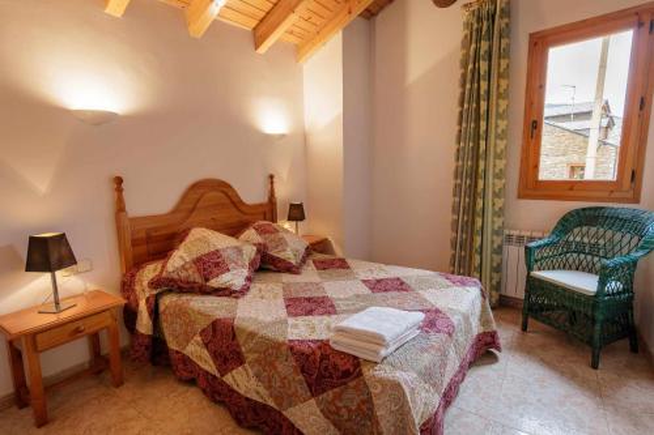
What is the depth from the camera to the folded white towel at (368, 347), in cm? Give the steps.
Opposite edges: (329, 337), (419, 333)
True size parallel to the image plane ≈ 37.8 cm
Apparent size = sqrt((419 - 329)^2 + (337 - 333)^2) = 90 px
Focal length ≈ 340 px
Distance from the camera = focal length * true size / apparent size = 340 * 37.8 / 90 = 142.8 cm
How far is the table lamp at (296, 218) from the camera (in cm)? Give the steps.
Opposite edges: (300, 202), (296, 233)
True size parallel to the image plane ≈ 31.9 cm
Apparent size = sqrt((300 - 296)^2 + (233 - 202)^2) = 31 px
Distance from the camera = focal length * true size / apparent size = 340 * 31.9 / 31 = 349.9 cm
